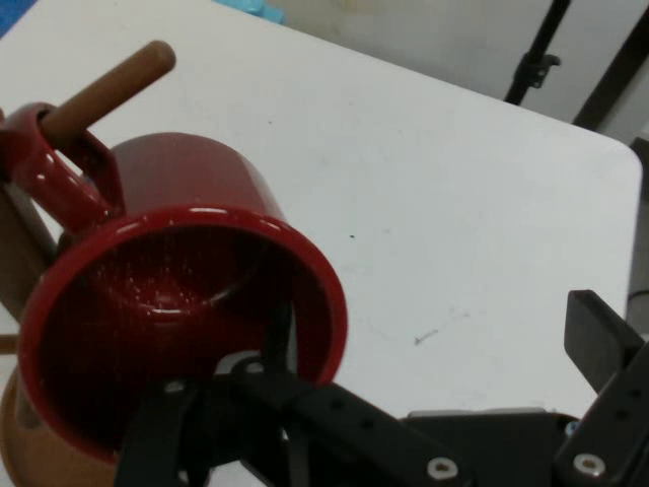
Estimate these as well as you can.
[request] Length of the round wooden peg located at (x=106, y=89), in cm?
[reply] Roughly 4.6 centimetres.
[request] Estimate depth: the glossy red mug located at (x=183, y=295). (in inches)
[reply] Roughly 10.5 inches.
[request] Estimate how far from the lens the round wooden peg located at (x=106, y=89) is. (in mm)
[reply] Roughly 176 millimetres.
